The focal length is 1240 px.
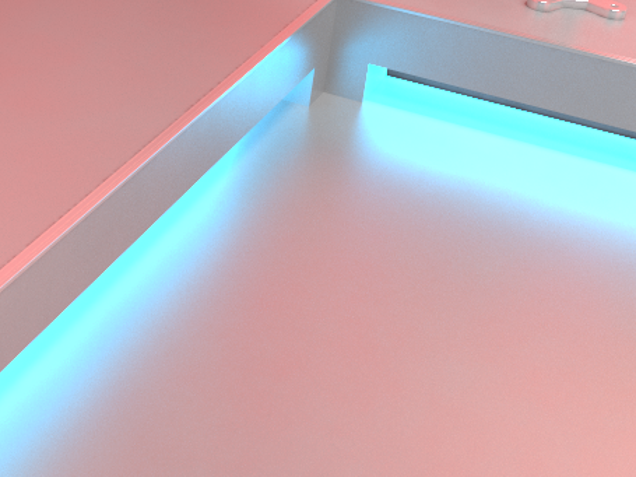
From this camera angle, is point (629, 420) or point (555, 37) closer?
point (629, 420)

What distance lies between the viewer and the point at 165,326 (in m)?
2.10

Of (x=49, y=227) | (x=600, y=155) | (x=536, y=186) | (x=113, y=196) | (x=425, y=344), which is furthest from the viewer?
(x=600, y=155)

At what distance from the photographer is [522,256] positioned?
2472 millimetres

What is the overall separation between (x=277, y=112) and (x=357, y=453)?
3.87ft

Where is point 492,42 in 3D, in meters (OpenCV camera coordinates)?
(0.39, -0.44, 2.82)

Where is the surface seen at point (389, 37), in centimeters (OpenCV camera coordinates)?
(16, -47, 290)

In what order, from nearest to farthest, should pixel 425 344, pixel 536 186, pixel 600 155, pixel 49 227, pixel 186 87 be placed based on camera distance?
pixel 49 227
pixel 425 344
pixel 186 87
pixel 536 186
pixel 600 155

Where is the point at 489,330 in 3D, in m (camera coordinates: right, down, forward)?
(0.30, 0.16, 2.23)

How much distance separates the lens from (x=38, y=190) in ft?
6.37

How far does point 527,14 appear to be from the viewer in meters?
2.93

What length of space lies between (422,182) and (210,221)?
1.68 ft

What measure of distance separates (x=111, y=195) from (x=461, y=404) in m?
0.66

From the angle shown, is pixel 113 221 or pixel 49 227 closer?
pixel 49 227

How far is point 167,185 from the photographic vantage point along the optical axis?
86.6 inches

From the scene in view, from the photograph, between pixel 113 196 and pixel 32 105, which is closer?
pixel 113 196

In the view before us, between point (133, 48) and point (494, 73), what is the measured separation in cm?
86

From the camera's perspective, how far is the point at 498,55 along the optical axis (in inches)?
111

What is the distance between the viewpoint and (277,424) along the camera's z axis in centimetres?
193

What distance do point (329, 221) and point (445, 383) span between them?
1.72 feet

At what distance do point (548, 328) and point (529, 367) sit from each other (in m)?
0.14

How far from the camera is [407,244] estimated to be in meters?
2.45

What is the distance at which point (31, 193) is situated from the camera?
193cm
